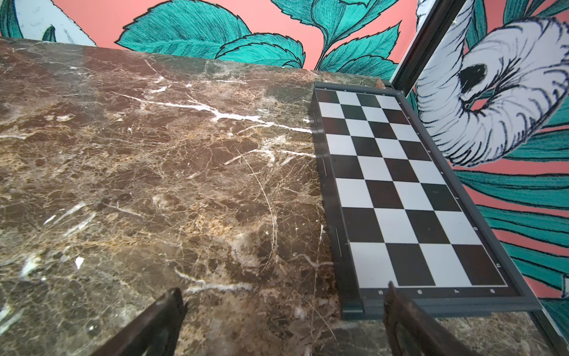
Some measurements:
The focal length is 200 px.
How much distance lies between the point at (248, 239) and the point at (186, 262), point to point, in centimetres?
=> 5.1 cm
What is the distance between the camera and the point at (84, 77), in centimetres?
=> 27.7 cm
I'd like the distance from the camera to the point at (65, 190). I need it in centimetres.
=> 18.1 cm
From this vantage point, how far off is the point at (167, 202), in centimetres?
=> 18.6 cm
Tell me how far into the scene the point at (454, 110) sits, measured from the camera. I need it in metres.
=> 0.330 m
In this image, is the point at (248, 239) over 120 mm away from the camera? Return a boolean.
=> true
